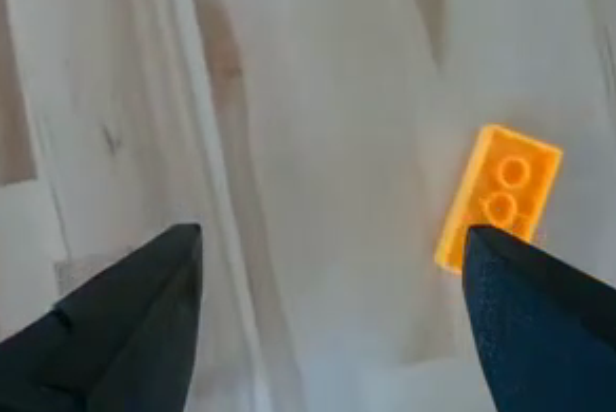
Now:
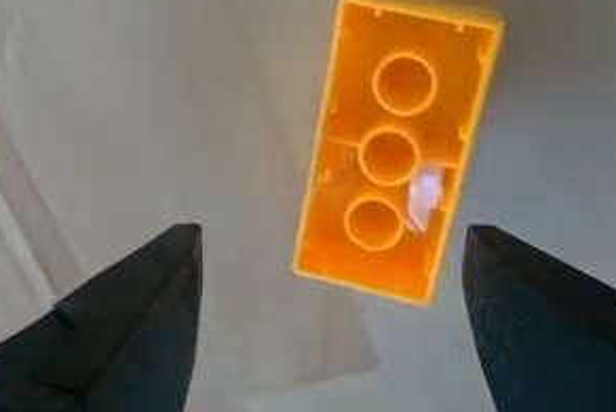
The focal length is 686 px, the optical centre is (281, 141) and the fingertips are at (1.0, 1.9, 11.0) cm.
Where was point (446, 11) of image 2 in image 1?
[536, 141]
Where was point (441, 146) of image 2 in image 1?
[525, 207]
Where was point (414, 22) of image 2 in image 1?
[522, 143]
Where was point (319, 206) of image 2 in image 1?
[462, 228]
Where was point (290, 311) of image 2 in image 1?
[412, 300]
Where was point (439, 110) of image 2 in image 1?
[528, 189]
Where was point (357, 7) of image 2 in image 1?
[497, 130]
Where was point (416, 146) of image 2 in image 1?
[514, 204]
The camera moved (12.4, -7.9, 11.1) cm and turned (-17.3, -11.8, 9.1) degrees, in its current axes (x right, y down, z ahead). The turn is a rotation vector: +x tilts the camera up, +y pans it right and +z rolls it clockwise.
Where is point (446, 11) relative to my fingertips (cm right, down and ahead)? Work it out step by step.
In image 1: (536, 141)
Lens distortion: small
Corrected for the turn = (536, 141) rotated by (17.3, 11.8, -9.1) degrees = (713, -146)
Disparity in x = 713 - 446 = 267 px
Pixels from centre = 713 - 281 = 432 px
Depth = (focal length * move right - pixels from centre * move ahead) / disparity = (686 * 12.4 - 432 * 11.1) / 267 = (8506.4 - 4795.2) / 267 = 3711.2 / 267 = 13.9 cm
Right of the camera = (x - centre x) * depth / focal length = (446 - 281) * 13.9 / 686 = 3.3 cm
Down from the camera = (y - centre y) * depth / focal length = (11 - 141) * 13.9 / 686 = -2.6 cm
From the fingertips = (right, down, depth) - fingertips = (3.3, -2.6, 13.9) - (1.0, 1.9, 11.0) = (2.3, -4.5, 2.9) cm
Is that point where the fingertips would close? no
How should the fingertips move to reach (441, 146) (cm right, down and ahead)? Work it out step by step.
In image 1: (525, 207)
Lens distortion: small
Corrected for the turn = (525, 207) rotated by (17.3, 11.8, -9.1) degrees = (700, -64)
Disparity in x = 700 - 441 = 259 px
Pixels from centre = 700 - 281 = 419 px
Depth = (focal length * move right - pixels from centre * move ahead) / disparity = (686 * 12.4 - 419 * 11.1) / 259 = (8506.4 - 4650.9) / 259 = 3855.5 / 259 = 14.9 cm
Right of the camera = (x - centre x) * depth / focal length = (441 - 281) * 14.9 / 686 = 3.5 cm
Down from the camera = (y - centre y) * depth / focal length = (146 - 141) * 14.9 / 686 = 0.1 cm
From the fingertips = (right, down, depth) - fingertips = (3.5, 0.1, 14.9) - (1.0, 1.9, 11.0) = (2.5, -1.8, 3.9) cm
Is that point where the fingertips would close? no
